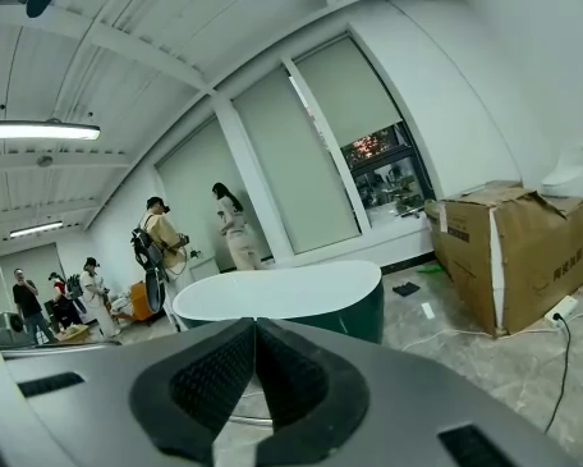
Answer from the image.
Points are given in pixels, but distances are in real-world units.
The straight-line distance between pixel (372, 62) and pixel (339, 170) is 50.9 in.
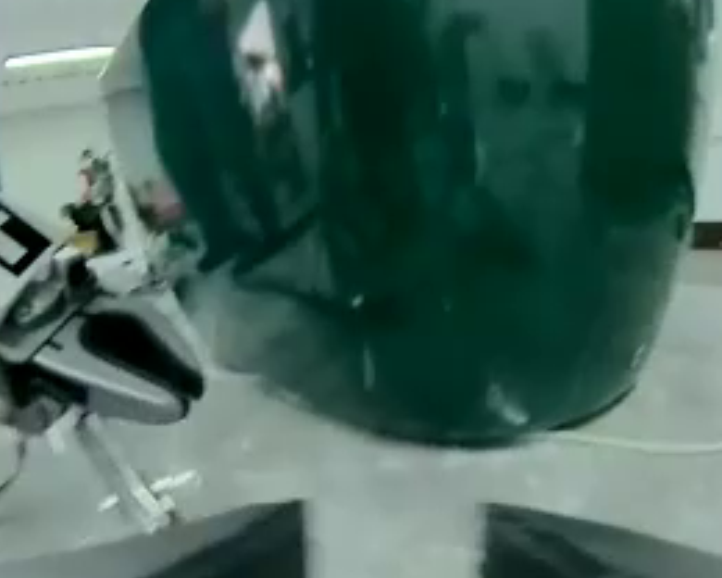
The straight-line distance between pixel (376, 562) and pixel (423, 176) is 11.0 in.
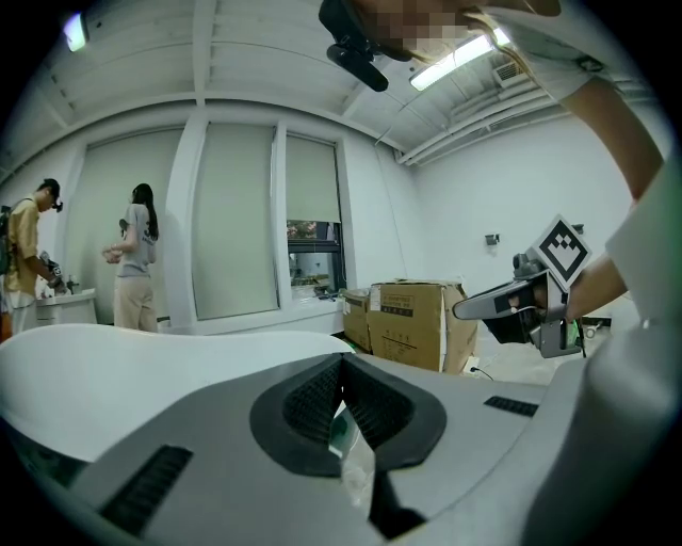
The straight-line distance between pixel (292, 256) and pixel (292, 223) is 14.9 in.
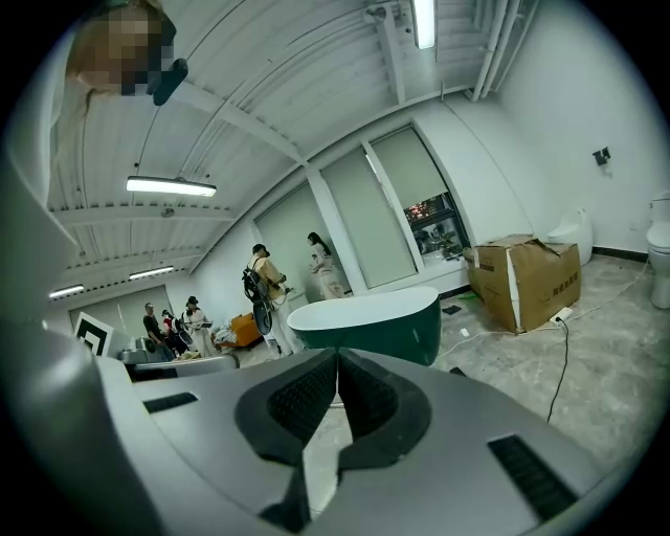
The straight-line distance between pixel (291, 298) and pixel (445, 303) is 87.7 in.
